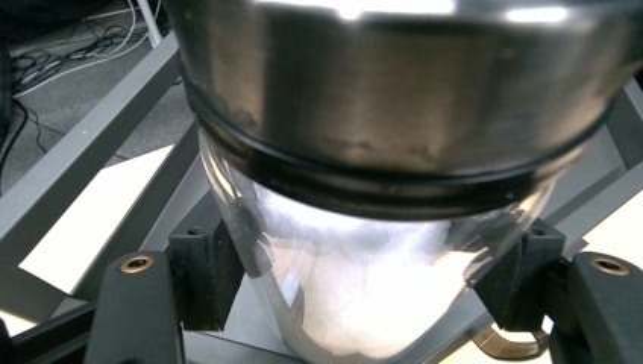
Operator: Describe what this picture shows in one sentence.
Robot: A close-up from a gripper's camera shows a clear container with a shiny metal top held between two black fingers, above a grey frame, with cables on the floor in the background.
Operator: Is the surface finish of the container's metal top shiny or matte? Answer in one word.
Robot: Shiny
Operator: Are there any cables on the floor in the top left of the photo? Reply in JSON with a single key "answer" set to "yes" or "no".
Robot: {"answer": "yes"}
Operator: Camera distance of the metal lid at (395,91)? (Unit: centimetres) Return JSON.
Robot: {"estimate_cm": 3.7}
